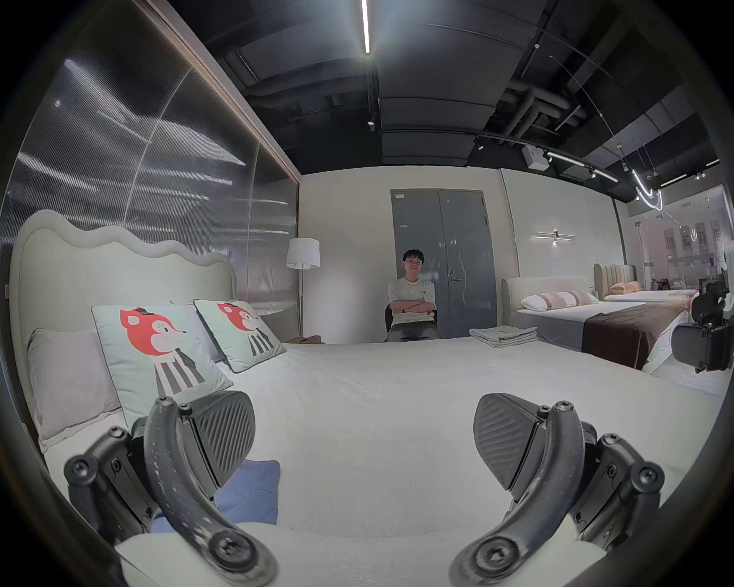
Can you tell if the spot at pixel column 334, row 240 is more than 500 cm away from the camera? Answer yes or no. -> no
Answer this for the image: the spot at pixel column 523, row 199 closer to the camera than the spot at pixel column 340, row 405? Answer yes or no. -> no
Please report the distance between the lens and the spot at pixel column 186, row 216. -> 99.3 cm
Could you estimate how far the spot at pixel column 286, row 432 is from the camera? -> 39.0 cm
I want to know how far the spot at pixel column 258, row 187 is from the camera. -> 189.7 cm
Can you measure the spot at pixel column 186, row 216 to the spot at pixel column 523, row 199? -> 419.8 cm
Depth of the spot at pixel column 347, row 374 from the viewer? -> 78.1 cm
